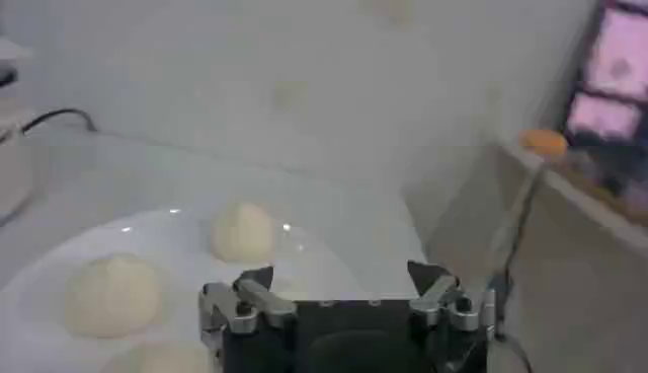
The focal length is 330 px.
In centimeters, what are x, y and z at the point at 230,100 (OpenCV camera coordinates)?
(-17.1, -16.1, 58.8)

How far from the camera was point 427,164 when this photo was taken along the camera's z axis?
0.604m

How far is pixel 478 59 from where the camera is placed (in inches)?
21.00

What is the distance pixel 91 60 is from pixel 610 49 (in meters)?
0.825

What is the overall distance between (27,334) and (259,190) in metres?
0.365

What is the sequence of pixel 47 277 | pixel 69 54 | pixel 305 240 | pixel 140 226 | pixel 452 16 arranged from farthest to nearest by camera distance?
pixel 69 54
pixel 452 16
pixel 305 240
pixel 140 226
pixel 47 277

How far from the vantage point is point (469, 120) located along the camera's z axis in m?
0.569

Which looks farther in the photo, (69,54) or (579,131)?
(69,54)

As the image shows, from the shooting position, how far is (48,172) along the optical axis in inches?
19.13

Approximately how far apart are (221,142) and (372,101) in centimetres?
28.8

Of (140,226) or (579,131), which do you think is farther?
(579,131)

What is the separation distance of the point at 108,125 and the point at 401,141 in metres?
0.561

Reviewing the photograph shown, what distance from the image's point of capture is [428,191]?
622 mm

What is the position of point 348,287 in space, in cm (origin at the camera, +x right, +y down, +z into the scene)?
(2.6, 11.1, 38.5)

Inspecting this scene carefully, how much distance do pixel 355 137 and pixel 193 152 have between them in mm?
312

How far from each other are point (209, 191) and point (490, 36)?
0.513 m

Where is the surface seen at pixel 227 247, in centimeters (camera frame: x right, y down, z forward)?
(-11.3, 6.4, 37.7)

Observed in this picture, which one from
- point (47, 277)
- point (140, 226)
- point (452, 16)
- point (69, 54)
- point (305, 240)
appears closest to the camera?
point (47, 277)

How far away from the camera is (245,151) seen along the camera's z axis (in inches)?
24.58

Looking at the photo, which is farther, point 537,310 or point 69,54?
point 69,54

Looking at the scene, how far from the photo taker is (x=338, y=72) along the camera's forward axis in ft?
1.827

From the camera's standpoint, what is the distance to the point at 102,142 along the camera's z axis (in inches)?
24.57

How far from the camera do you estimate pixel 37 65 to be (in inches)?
23.31
